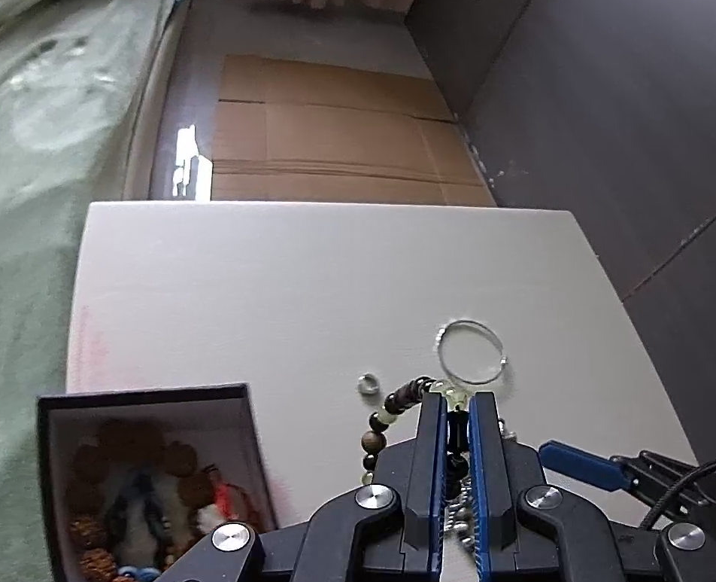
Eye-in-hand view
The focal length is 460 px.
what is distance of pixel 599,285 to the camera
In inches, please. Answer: 15.1 in, roughly.
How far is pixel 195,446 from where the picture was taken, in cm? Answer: About 21.8 cm from the camera.
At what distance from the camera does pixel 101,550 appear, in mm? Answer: Around 161 mm.
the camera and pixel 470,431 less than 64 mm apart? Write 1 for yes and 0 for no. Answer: 0
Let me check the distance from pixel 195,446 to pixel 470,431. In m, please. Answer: That's roughly 0.165 m.
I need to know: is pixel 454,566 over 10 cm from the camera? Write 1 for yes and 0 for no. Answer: 1
